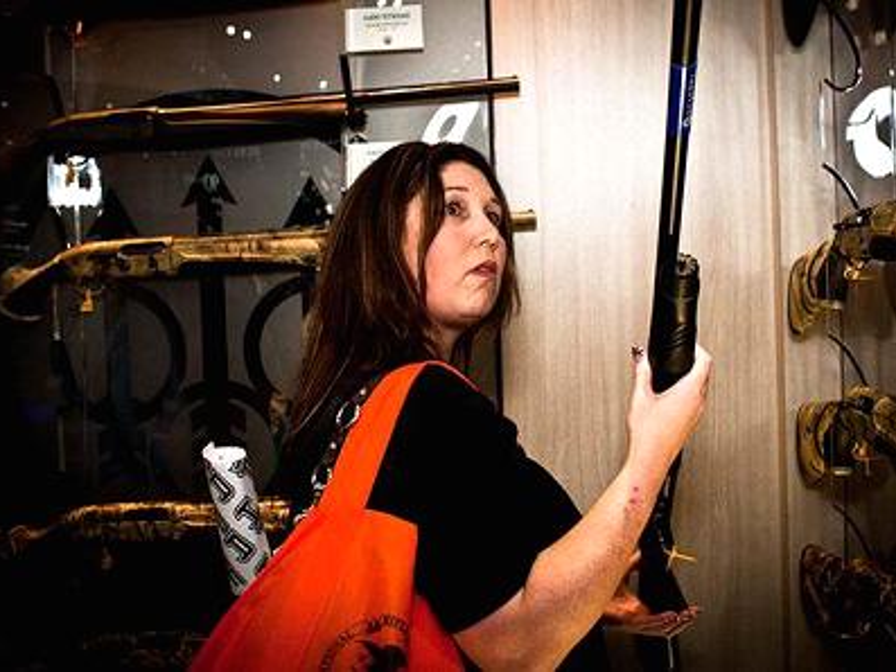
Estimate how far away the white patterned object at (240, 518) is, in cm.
100.8
